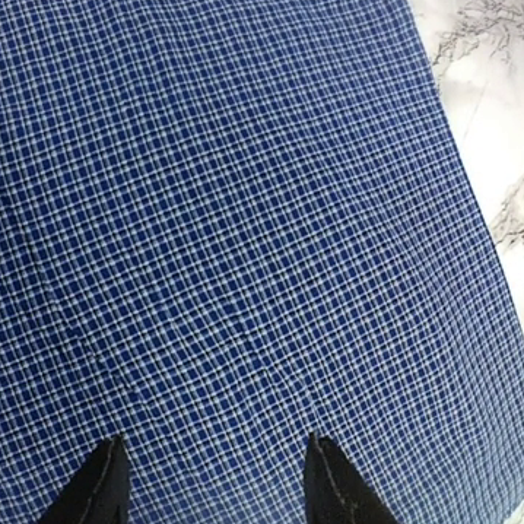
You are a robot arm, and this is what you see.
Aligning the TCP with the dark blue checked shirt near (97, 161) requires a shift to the left.
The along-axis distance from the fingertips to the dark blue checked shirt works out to 13.8cm.
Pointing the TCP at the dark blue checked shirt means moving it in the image up.
